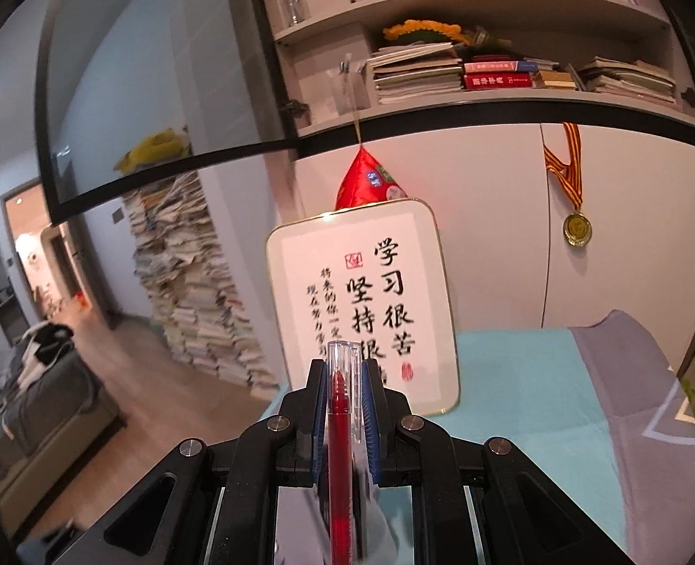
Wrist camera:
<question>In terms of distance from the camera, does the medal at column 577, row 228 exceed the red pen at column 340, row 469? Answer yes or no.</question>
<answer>Yes.</answer>
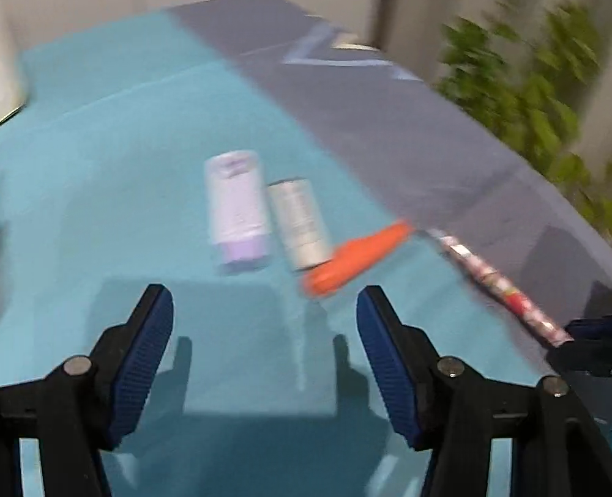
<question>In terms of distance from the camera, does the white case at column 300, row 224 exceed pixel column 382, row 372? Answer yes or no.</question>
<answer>Yes.</answer>
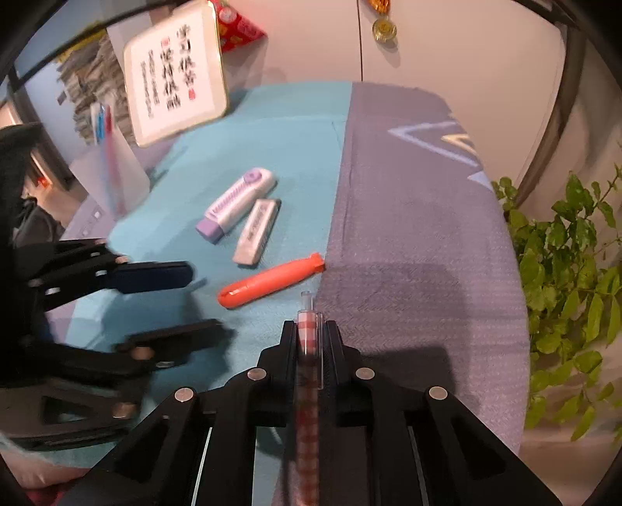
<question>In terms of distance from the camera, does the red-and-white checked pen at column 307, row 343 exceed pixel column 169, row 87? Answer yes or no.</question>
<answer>No.</answer>
